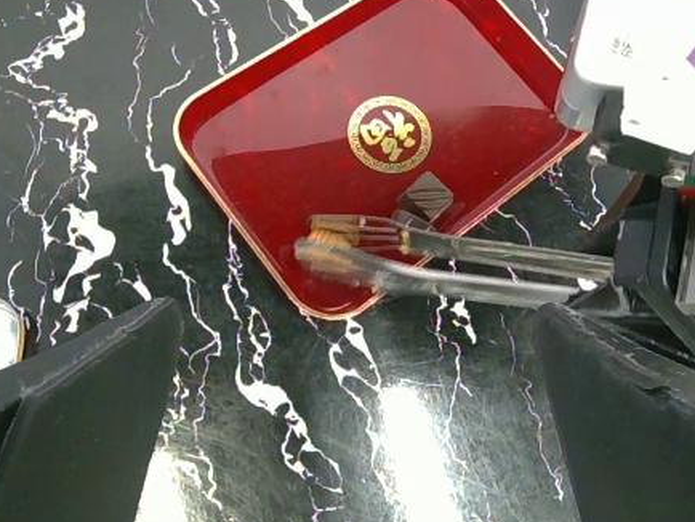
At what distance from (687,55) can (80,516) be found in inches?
6.12

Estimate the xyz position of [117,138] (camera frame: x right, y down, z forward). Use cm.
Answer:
(-14.3, -7.7, 39.0)

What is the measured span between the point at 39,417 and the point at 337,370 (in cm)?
28.6

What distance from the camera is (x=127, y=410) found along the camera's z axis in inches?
4.67

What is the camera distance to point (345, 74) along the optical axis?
1.358 ft

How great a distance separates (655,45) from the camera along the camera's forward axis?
0.144m

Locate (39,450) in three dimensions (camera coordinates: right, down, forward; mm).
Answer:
(-42, 26, 87)

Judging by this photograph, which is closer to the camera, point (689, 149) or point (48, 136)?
point (689, 149)

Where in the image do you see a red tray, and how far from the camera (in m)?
(316,122), 0.403 m

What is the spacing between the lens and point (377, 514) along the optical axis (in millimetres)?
348

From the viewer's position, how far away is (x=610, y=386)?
10.8 centimetres

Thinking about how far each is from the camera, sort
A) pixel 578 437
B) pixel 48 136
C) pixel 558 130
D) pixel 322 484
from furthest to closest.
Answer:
pixel 558 130 > pixel 48 136 > pixel 322 484 > pixel 578 437

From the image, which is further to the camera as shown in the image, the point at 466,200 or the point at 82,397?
the point at 466,200

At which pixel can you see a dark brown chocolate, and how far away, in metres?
(426, 194), 0.381 metres

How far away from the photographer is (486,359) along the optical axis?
37.6 centimetres

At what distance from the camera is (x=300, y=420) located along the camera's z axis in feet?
1.172

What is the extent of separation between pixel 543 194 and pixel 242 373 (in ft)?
0.733

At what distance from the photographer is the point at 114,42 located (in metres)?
0.407

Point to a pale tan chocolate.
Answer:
(330, 237)

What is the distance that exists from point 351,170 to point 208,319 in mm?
127
